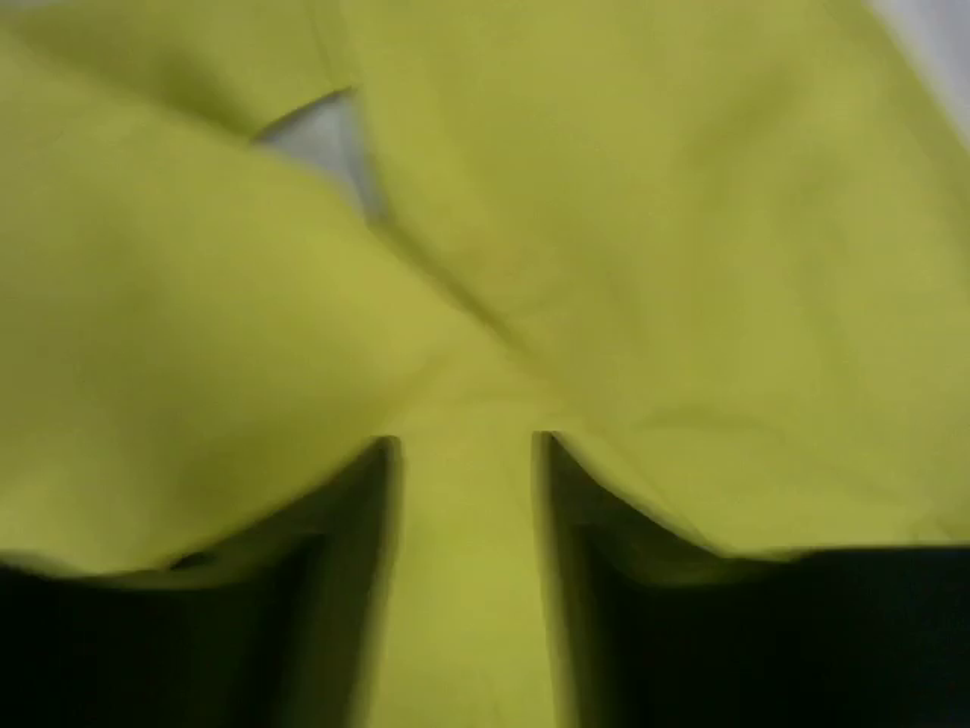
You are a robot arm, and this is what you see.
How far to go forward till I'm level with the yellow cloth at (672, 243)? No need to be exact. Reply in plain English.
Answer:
The approach-axis offset between the TCP and the yellow cloth at (672, 243) is 17 centimetres.
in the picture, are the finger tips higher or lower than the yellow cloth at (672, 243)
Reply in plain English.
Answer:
In the picture, the finger tips appear lower than the yellow cloth at (672, 243).
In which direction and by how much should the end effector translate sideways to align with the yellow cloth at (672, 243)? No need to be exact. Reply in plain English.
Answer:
In the left-right direction, the yellow cloth at (672, 243) is displaced from the claw by 10 centimetres to the right.
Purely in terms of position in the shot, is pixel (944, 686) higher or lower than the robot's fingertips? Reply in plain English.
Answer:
In the shot, pixel (944, 686) appears lower than the robot's fingertips.
